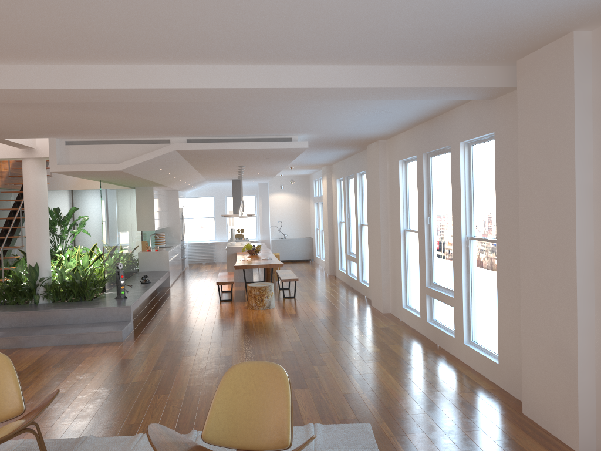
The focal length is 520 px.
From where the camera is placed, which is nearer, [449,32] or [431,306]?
[449,32]

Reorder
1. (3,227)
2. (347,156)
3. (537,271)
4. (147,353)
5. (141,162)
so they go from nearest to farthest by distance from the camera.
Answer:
1. (537,271)
2. (147,353)
3. (141,162)
4. (3,227)
5. (347,156)

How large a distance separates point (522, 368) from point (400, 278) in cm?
350

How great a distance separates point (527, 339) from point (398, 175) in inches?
151

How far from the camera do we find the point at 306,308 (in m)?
8.81

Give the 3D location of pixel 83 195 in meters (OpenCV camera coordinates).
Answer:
(-5.06, -0.69, 12.12)

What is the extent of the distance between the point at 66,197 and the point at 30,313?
17.7 ft

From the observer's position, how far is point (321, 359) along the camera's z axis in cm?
581

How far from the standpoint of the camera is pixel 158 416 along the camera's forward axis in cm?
434

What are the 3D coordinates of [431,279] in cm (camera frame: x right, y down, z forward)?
(165, 69, 657)

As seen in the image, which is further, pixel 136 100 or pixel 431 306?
pixel 431 306

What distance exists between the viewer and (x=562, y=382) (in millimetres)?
3639

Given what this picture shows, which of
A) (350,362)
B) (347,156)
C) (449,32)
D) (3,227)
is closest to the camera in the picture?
(449,32)

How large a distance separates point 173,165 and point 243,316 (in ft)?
8.90

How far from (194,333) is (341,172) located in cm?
563

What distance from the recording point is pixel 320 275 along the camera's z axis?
1288 centimetres

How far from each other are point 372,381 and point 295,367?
3.01 feet

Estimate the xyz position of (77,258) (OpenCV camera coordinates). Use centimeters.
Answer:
(-385, 56, 899)

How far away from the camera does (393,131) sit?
7132 mm

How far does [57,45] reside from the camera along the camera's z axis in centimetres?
336

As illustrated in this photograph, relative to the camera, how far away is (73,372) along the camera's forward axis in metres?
5.62

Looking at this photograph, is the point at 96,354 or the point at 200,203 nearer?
the point at 96,354

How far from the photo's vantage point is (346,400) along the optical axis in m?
4.56
